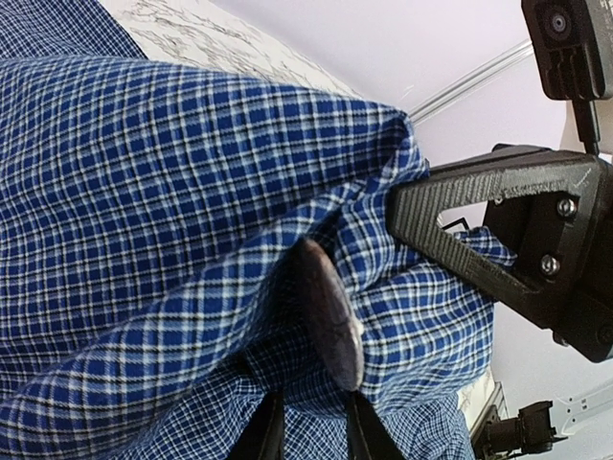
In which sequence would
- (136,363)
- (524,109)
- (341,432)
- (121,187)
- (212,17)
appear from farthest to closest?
1. (524,109)
2. (212,17)
3. (341,432)
4. (121,187)
5. (136,363)

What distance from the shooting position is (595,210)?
8.4 centimetres

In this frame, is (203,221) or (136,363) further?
(203,221)

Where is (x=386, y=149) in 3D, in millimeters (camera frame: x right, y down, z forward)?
(20, -24, 84)

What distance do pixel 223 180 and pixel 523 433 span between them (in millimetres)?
591

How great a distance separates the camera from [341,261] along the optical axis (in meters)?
0.079

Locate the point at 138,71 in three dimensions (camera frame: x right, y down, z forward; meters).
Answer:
(-0.052, -0.049, 0.078)

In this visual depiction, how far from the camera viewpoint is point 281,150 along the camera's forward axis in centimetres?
8.3

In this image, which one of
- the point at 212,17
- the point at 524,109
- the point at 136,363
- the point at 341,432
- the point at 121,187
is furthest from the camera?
the point at 524,109

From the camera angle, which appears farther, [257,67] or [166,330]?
[257,67]

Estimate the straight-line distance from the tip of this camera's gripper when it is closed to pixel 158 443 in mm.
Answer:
109

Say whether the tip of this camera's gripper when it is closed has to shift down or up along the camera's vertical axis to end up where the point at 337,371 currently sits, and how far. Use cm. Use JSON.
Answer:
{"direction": "up", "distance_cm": 2.1}

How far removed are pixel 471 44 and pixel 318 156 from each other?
0.782 metres

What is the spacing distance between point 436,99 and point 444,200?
0.834 meters

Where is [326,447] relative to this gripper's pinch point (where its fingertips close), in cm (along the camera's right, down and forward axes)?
(0.9, 11.3, 12.5)

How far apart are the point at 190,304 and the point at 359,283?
4.1 cm

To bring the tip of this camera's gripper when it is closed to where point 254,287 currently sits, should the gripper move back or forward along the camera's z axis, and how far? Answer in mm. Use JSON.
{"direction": "back", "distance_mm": 18}

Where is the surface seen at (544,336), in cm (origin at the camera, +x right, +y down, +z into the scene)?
(52.6, 22.8, 58.0)

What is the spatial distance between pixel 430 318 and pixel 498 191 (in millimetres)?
45

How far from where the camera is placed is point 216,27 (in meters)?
0.365

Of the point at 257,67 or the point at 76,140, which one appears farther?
the point at 257,67

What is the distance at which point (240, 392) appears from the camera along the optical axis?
0.177m

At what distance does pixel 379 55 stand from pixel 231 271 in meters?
0.687

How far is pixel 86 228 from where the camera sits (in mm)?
91

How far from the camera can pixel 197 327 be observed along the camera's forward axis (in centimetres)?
7.0

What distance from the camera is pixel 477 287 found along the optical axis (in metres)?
0.096

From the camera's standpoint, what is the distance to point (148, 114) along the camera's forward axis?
77 mm
